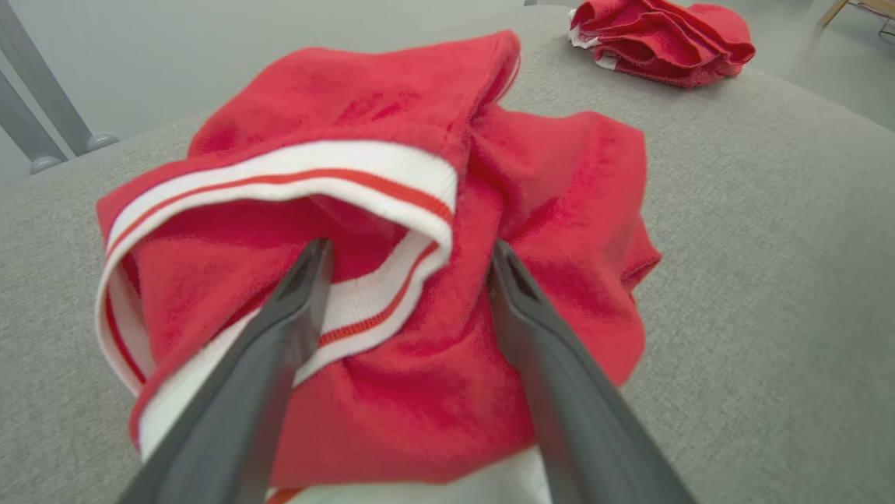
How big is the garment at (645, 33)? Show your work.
True size ≈ 14.6 cm
Edge pixels: (570, 17), (751, 57)
Size in the image = √((751 − 570)² + (57 − 17)²) = 185 px
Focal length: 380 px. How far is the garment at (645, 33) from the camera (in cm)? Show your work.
Distance = focal length × true size ÷ size in the image = 380 × 14.6 ÷ 185 = 30.0 cm
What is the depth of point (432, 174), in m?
0.09
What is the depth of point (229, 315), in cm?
9.4
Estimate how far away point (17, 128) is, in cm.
45.7
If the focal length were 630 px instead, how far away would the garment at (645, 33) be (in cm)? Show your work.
Distance = focal length × true size ÷ size in the image = 630 × 14.6 ÷ 185 = 49.7 cm
